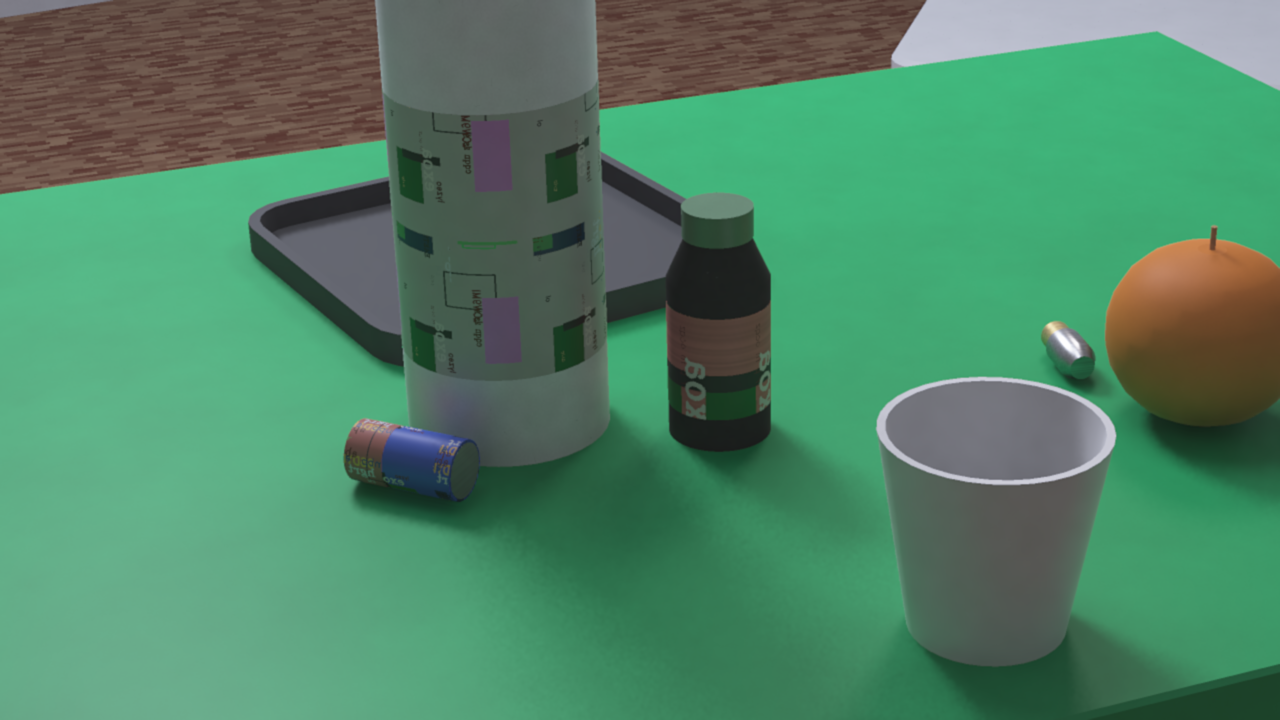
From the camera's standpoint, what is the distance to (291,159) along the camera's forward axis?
1270mm

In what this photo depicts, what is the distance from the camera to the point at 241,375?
1.006 m

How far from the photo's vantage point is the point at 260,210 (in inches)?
45.33

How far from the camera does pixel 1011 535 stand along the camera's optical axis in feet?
2.426

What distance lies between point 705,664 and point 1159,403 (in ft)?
0.831

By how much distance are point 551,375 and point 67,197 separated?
1.429ft

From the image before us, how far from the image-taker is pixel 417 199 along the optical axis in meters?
0.879

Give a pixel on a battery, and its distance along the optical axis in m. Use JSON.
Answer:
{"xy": [412, 459], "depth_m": 0.883}

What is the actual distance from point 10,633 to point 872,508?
0.336m

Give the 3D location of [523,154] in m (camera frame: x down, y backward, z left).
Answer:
(-0.081, -0.862, 0.046)

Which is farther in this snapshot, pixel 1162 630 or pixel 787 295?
pixel 787 295

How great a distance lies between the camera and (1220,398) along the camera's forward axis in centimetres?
89.9

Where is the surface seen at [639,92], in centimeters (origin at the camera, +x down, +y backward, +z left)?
(-45.0, -368.0, 0.1)

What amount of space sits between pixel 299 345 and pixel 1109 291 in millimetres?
392

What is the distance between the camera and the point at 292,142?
3.496m

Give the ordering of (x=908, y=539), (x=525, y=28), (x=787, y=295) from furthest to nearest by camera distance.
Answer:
(x=787, y=295) → (x=525, y=28) → (x=908, y=539)

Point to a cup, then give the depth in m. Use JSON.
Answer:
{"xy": [992, 535], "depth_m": 0.740}

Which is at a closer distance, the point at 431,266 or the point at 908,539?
the point at 908,539

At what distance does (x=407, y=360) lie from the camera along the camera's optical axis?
928 millimetres
